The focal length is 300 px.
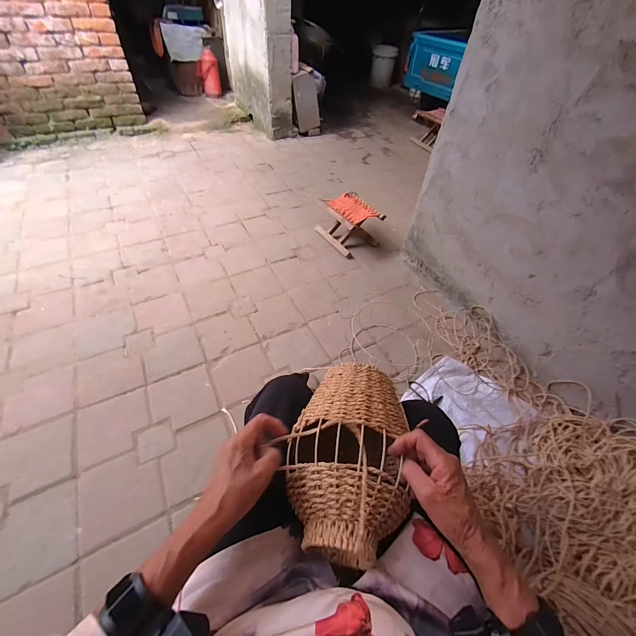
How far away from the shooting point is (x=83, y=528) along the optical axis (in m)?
0.763

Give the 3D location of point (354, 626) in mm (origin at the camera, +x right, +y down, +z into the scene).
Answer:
(28, 240, 232)

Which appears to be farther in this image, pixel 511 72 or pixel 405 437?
pixel 511 72

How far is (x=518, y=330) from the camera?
1.136 meters

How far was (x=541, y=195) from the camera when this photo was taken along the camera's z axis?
89.8 cm

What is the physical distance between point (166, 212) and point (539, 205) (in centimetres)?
173.2

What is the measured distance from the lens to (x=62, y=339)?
1.128 m

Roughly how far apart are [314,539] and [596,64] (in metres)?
1.122

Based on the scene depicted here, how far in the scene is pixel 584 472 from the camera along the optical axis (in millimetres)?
897

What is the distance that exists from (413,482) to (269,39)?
2661 mm

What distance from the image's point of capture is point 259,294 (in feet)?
4.385

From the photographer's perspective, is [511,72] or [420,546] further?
[511,72]

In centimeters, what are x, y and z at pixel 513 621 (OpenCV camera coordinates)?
(18.1, 28.1, 27.7)

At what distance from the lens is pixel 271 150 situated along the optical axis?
92.63 inches

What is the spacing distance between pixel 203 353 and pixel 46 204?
1428 millimetres

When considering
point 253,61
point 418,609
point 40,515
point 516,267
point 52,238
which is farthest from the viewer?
point 253,61

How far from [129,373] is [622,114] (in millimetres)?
1548

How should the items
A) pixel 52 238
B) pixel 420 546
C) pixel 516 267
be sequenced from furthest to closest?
pixel 52 238, pixel 516 267, pixel 420 546

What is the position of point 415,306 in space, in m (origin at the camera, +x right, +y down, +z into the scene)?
(0.443, -0.051, 1.353)

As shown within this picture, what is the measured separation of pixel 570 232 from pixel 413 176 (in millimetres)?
1397

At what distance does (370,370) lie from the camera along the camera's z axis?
0.481 metres

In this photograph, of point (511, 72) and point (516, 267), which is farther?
point (516, 267)

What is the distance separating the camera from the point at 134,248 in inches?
58.06
